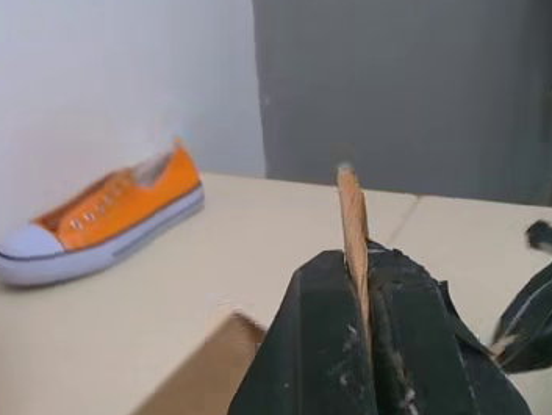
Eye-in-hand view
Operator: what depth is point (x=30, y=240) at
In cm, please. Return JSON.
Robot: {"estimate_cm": 63.2}
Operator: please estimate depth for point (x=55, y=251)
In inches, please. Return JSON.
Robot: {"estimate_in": 24.6}
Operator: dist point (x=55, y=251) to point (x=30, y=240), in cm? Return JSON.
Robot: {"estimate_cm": 3.1}
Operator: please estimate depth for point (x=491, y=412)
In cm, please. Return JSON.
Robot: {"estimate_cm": 6.1}
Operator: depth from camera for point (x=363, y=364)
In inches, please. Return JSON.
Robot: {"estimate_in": 2.5}
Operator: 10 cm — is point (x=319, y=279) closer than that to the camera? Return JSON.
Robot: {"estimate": true}
